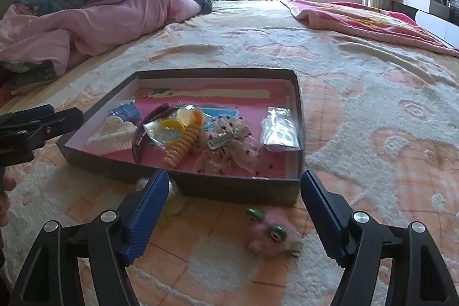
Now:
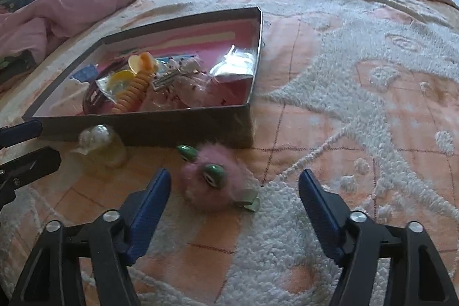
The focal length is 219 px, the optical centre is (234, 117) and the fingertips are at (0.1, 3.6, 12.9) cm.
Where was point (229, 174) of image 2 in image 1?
[288, 232]
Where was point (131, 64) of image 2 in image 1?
[181, 116]
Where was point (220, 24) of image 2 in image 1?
[256, 80]
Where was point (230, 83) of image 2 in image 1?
[279, 152]
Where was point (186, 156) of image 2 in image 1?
[256, 217]
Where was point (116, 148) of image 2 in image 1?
[177, 199]
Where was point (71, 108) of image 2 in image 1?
[114, 146]
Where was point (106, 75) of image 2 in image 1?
[152, 120]
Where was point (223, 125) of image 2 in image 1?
[279, 192]
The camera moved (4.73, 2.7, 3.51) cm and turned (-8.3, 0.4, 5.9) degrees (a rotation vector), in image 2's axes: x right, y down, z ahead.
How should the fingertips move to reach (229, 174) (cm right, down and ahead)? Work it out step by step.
In image 1: (288, 232)
Lens distortion: too large to triangulate
Depth ≈ 11.3 cm
Right of the camera = (x - centre x) × depth / focal length = (229 - 234) × 11.3 / 219 = -0.3 cm
Down from the camera = (y - centre y) × depth / focal length = (174 - 117) × 11.3 / 219 = 2.9 cm
Offset = (right, down, depth) - fingertips = (-0.3, 2.9, 11.3) - (0.1, 3.6, 12.9) = (-0.4, -0.7, -1.6) cm
Would closing now pinch that exact spot? maybe
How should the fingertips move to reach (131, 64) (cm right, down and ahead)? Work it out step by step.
In image 1: (181, 116)
Lens distortion: too large to triangulate
Depth ≈ 21.9 cm
Right of the camera ≈ -11.5 cm
Down from the camera ≈ -5.9 cm
Offset = (right, down, depth) - fingertips = (-11.5, -5.9, 21.9) - (0.1, 3.6, 12.9) = (-11.6, -9.5, 9.0) cm
Would closing now pinch that exact spot? no
